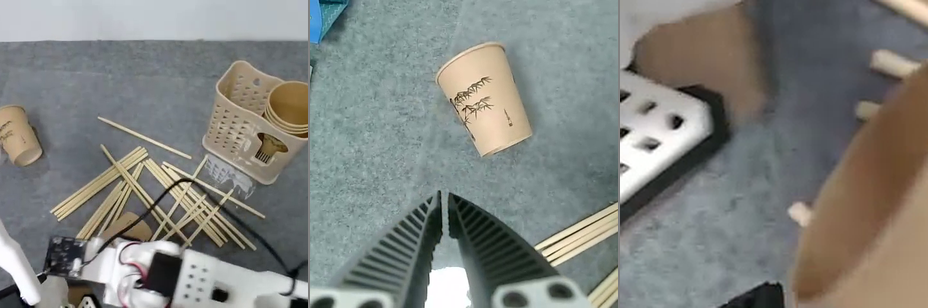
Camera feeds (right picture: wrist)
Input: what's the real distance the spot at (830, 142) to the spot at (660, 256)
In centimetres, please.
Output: 6.3 cm
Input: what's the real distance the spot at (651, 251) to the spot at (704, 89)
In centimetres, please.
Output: 5.2 cm
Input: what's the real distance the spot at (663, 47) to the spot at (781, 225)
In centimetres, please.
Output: 6.4 cm
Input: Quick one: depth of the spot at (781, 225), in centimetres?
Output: 20.2 cm
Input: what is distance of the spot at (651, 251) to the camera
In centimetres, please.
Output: 20.4 cm
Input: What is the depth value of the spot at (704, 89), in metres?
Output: 0.203 m
